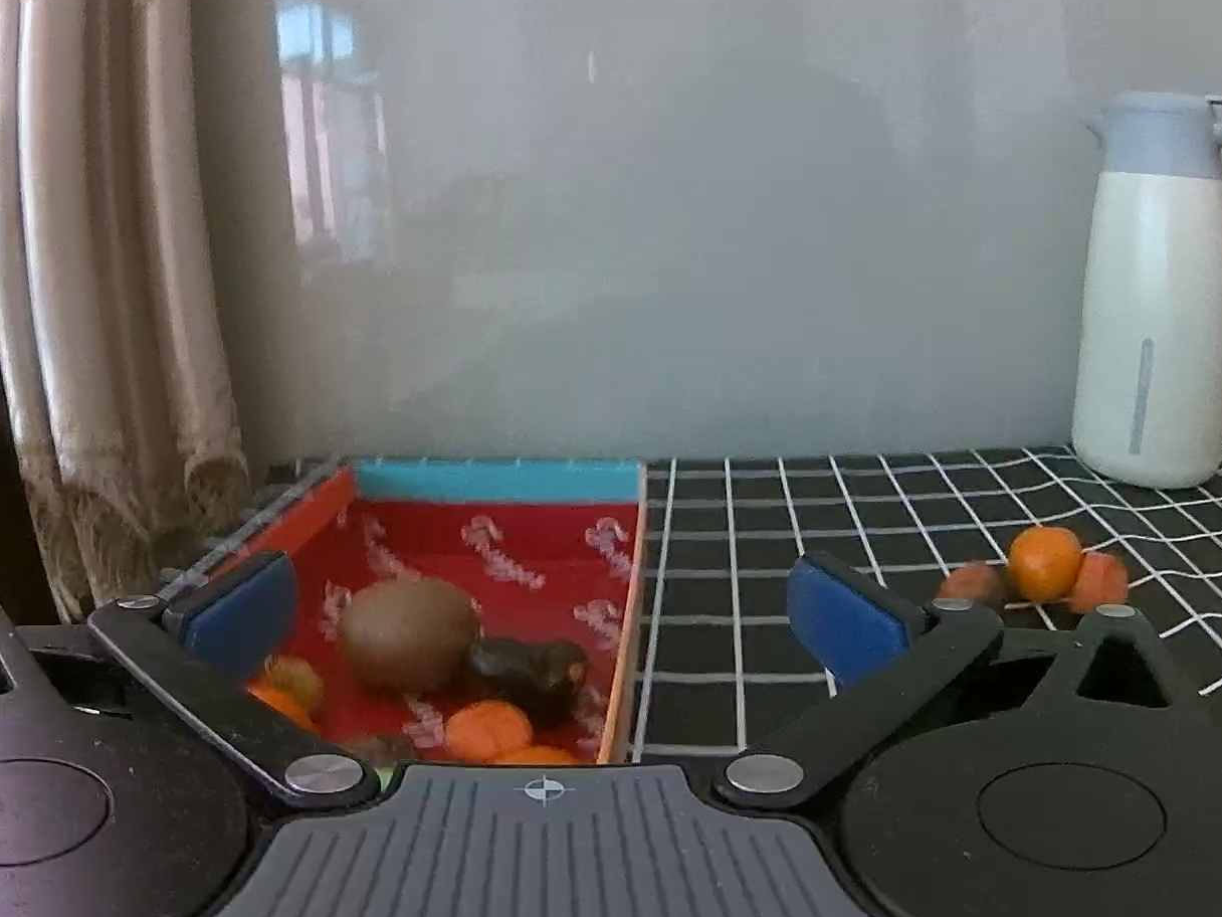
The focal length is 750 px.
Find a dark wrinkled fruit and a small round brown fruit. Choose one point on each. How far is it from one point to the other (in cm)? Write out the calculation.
Dark wrinkled fruit: pixel (537, 677), depth ≈ 25.0 cm
Small round brown fruit: pixel (408, 636), depth ≈ 27.1 cm
Offset across the image ≈ 5.0 cm
Depth offset = 27.1 - 25.0 = 2.1 cm
Total distance = √(offset across the image² + depth offset²) = √(5.0² + 2.1²) = 5.4 cm
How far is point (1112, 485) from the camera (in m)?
0.395
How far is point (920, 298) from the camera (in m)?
0.498
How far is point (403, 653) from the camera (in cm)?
26.9
